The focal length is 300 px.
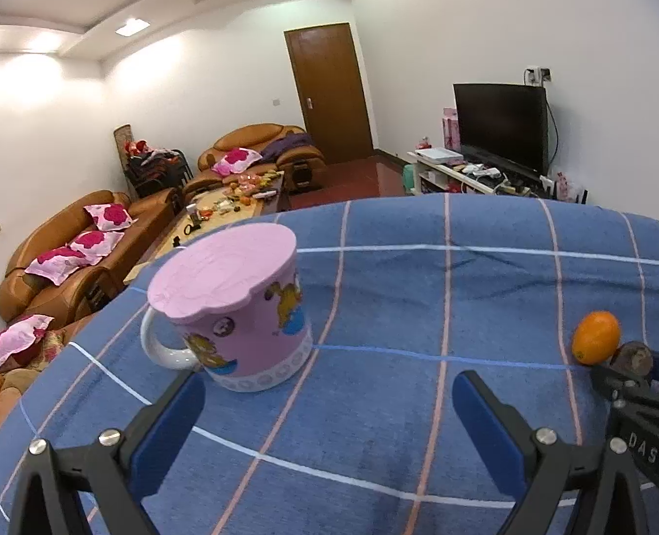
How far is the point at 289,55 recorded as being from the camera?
326.4 centimetres

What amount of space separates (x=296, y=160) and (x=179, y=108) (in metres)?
2.019

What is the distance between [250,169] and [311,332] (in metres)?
3.032

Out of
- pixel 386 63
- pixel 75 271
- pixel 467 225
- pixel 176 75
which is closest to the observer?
pixel 467 225

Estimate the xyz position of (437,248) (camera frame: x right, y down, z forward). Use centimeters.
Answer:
(8.4, -1.5, 22.4)

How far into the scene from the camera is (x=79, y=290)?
1.312 meters

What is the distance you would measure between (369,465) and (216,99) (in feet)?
14.073

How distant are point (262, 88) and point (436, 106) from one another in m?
2.393

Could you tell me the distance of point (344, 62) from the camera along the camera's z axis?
3.423m

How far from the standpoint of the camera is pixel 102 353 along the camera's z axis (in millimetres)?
200

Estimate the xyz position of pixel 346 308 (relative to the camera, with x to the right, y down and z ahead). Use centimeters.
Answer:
(1.4, 3.2, 23.6)

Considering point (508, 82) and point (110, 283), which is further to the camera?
point (110, 283)

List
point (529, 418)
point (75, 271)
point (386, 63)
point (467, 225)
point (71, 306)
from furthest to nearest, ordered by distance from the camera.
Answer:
point (386, 63) > point (75, 271) > point (71, 306) > point (467, 225) > point (529, 418)

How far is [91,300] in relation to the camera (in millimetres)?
1402

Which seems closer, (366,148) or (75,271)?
(75,271)

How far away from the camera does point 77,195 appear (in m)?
2.462

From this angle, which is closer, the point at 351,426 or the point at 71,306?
the point at 351,426

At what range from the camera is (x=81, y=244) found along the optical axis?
1673 mm

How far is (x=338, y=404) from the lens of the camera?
0.165m

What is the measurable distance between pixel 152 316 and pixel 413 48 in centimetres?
297.6

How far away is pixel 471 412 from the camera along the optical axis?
8.6cm

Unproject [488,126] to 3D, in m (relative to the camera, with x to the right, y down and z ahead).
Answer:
(0.915, -0.834, 1.425)

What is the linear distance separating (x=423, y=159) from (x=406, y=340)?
198.2 centimetres
